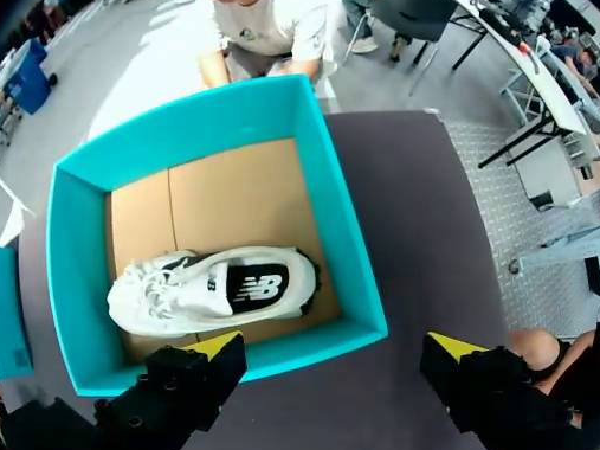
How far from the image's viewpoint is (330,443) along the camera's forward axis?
275 mm

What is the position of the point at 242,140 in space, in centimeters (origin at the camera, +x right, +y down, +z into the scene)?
(-9.0, -12.9, 35.9)

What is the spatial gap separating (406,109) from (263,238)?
153.6cm

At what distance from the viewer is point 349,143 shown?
404mm

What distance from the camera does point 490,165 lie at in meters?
1.387

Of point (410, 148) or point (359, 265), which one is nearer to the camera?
point (359, 265)

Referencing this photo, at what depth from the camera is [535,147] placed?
1090 mm

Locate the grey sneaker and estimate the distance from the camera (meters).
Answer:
(213, 291), 0.229 meters

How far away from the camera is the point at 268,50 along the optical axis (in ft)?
2.447

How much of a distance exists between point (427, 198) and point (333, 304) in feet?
0.800

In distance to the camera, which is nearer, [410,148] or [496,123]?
[410,148]

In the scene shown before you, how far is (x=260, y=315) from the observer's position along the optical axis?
8.95 inches

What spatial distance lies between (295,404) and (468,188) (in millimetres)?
488

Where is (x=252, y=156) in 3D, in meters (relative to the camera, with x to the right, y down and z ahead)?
(-0.075, -0.105, 0.373)

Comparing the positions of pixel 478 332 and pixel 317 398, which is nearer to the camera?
pixel 317 398

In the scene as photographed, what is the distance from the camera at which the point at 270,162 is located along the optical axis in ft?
1.223

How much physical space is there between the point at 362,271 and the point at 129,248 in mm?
348

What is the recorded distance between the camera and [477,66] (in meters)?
1.748
